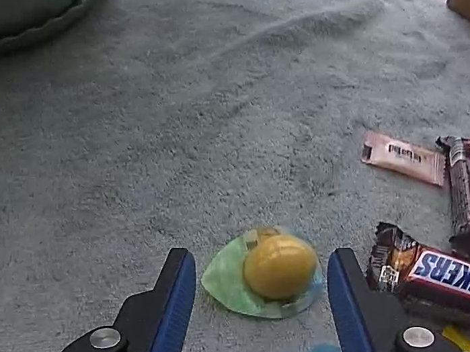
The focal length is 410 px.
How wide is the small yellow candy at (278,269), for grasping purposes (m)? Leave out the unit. 0.026
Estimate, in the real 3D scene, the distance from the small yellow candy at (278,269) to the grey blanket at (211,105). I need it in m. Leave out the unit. 0.100
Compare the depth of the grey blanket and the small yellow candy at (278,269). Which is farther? grey blanket
